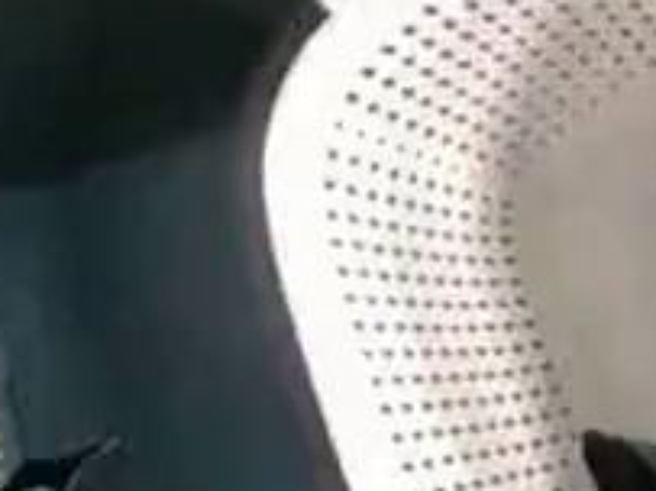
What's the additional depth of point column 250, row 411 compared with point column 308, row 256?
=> It's 9.4 inches deeper.
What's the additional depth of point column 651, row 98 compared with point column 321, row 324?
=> It's 3.6 inches deeper.
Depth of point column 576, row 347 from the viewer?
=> 21.7 inches, roughly.
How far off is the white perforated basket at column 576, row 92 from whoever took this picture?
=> Maybe 20.7 inches.
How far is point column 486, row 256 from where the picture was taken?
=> Around 21.6 inches.
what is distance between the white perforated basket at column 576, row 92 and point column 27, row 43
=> That's roughly 11.1 inches.
